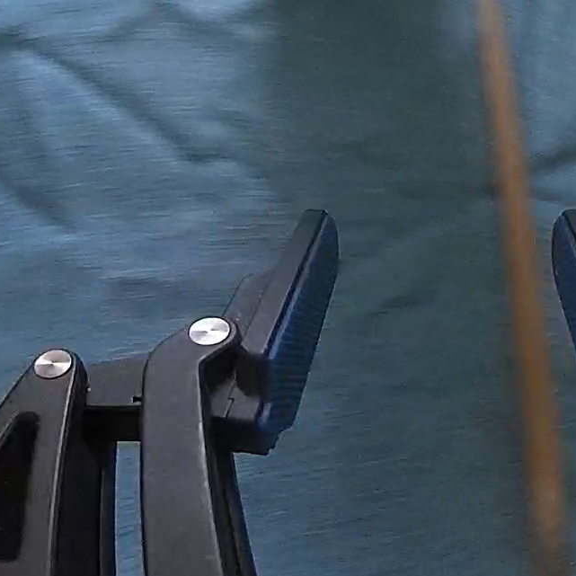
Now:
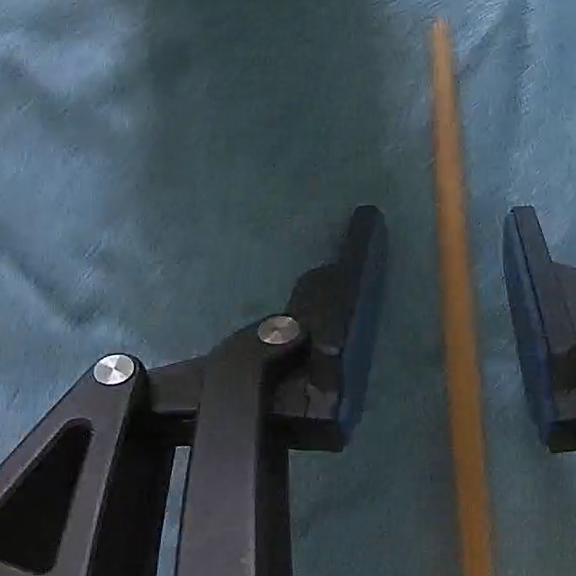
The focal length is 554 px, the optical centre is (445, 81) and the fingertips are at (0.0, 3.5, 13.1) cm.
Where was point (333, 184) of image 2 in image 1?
[405, 72]
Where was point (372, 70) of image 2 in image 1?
[429, 9]
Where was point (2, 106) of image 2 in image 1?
[148, 25]
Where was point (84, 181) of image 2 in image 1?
[215, 69]
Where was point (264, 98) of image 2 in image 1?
[356, 22]
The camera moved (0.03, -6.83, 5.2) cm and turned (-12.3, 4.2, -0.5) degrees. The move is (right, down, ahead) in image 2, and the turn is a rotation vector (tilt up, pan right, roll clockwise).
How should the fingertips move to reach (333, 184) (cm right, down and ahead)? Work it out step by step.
In image 1: (405, 72)
Lens distortion: small
With the camera's turn undone = (405, 72) rotated by (12.3, -4.2, 0.5) degrees = (363, -50)
Disparity in y = -50 − 184 = -234 px
Pixels from centre = -50 − 81 = -131 px
Depth = (focal length × move down − pixels from centre × move ahead) / disparity = (554 × (-6.83) − (-131) × 5.2) / (-234) = (-3783.82 − (-681.2)) / (-234) = -3102.62 / (-234) = 13.3 cm
Right of the camera = (x − centre x) × depth / focal length = (333 − 445) × 13.3 / 554 = -2.7 cm
Down from the camera = (y − centre y) × depth / focal length = (184 − 81) × 13.3 / 554 = 2.5 cm
Offset = (right, down, depth) − fingertips = (-2.7, 2.5, 13.3) − (0.0, 3.5, 13.1) = (-2.7, -1.0, 0.2) cm
If I closed now, would that point be between the fingertips? maybe
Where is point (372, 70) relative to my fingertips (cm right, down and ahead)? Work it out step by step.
In image 1: (429, 9)
Lens distortion: small
With the camera's turn undone = (429, 9) rotated by (12.3, -4.2, 0.5) degrees = (387, -118)
Disparity in y = -118 − 70 = -188 px
Pixels from centre = -118 − 81 = -199 px
Depth = (focal length × move down − pixels from centre × move ahead) / disparity = (554 × (-6.83) − (-199) × 5.2) / (-188) = (-3783.82 − (-1034.8)) / (-188) = -2749.02 / (-188) = 14.6 cm
Right of the camera = (x − centre x) × depth / focal length = (372 − 445) × 14.6 / 554 = -1.9 cm
Down from the camera = (y − centre y) × depth / focal length = (70 − 81) × 14.6 / 554 = -0.3 cm
Offset = (right, down, depth) − fingertips = (-1.9, -0.3, 14.6) − (0.0, 3.5, 13.1) = (-1.9, -3.8, 1.5) cm
If I closed now, would that point be between the fingertips? no
